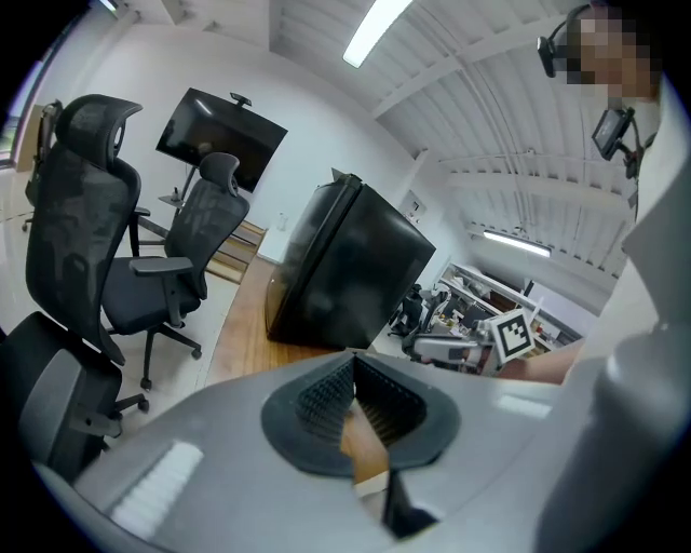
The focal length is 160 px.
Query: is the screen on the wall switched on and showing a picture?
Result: No, the screen is dark.
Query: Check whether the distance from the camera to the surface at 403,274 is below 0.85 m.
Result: yep
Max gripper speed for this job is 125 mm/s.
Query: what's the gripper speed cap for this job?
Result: The gripper speed is capped at 125 mm/s.
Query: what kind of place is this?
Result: An office or lab room
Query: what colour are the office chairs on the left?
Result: Black
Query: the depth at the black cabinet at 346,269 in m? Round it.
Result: Somewhere near 0.4 m.
